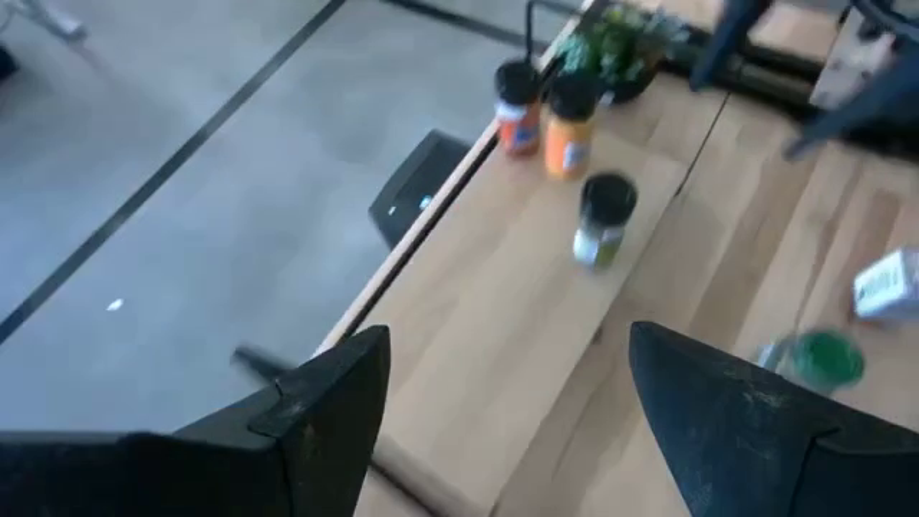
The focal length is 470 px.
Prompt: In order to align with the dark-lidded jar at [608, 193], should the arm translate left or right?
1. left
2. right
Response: 2.

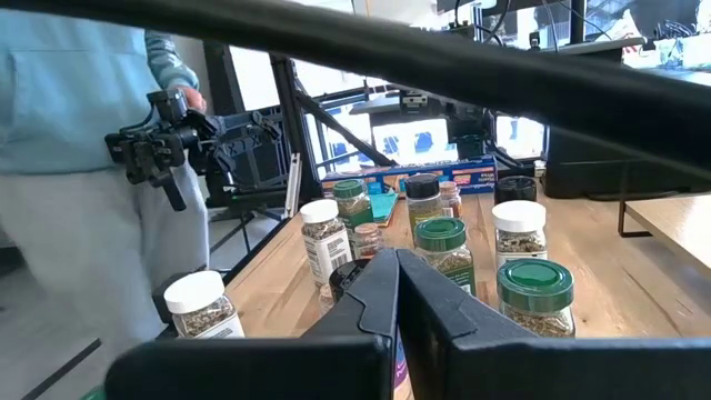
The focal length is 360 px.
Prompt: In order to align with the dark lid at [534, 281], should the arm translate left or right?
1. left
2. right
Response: 2.

